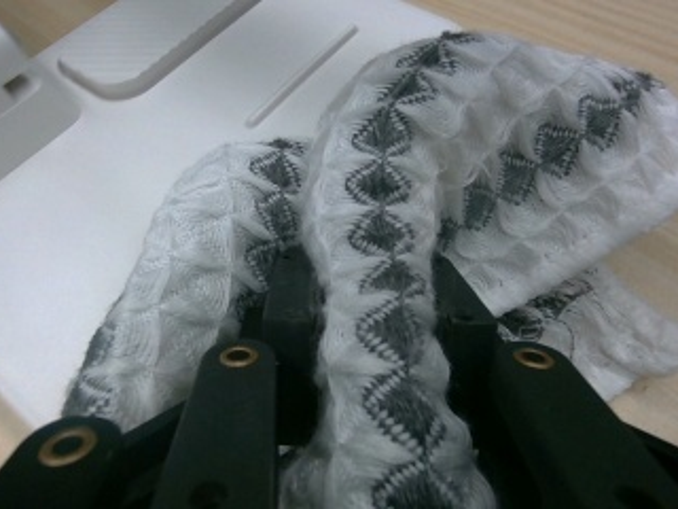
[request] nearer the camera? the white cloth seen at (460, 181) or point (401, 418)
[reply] point (401, 418)
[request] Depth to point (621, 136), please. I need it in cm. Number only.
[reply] 9.1
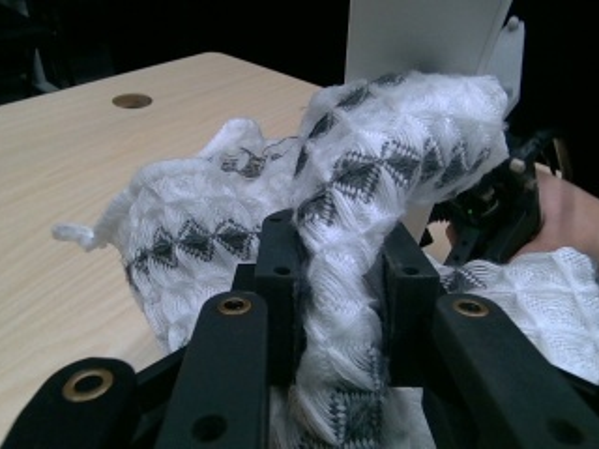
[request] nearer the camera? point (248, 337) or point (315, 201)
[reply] point (248, 337)
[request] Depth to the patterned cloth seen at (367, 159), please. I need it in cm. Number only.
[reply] 9.0
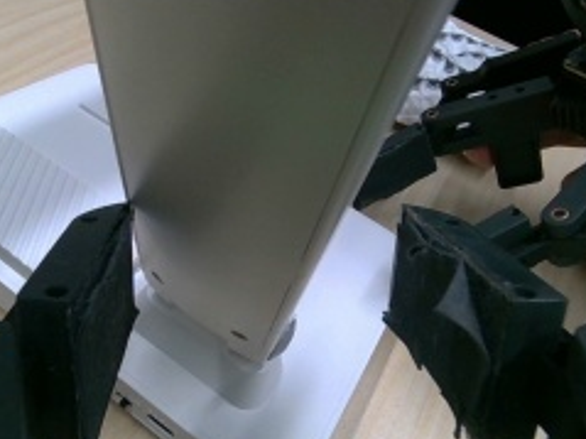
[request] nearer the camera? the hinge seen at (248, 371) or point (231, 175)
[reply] point (231, 175)
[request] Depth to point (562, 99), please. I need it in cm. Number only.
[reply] 21.8
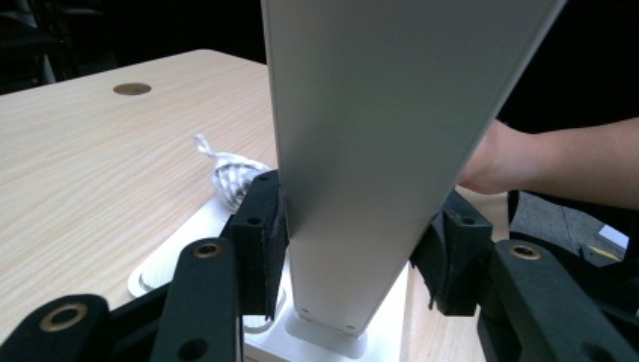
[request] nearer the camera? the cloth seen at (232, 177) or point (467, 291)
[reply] point (467, 291)
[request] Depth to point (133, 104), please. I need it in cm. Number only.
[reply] 43.0
